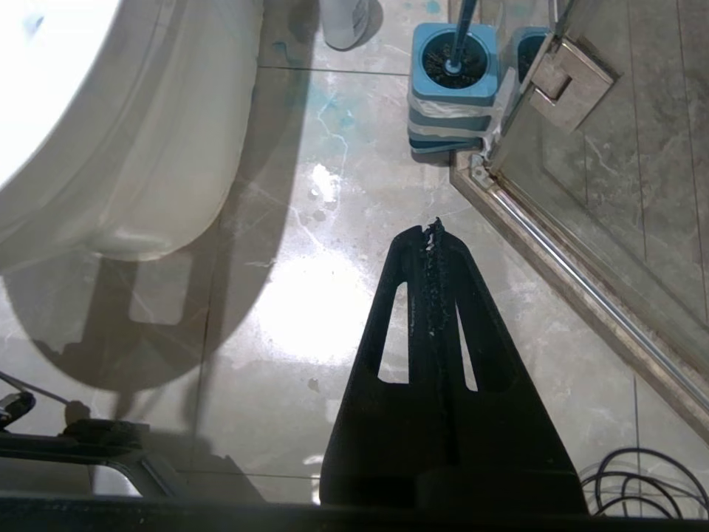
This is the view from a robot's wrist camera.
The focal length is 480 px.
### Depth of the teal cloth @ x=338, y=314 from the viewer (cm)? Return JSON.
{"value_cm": null}

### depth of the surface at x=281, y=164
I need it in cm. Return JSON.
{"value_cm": 72.6}

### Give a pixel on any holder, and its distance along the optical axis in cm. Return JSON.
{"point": [454, 94], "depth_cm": 54.8}

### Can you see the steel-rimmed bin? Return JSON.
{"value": false}

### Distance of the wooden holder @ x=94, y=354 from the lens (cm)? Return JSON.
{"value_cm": null}

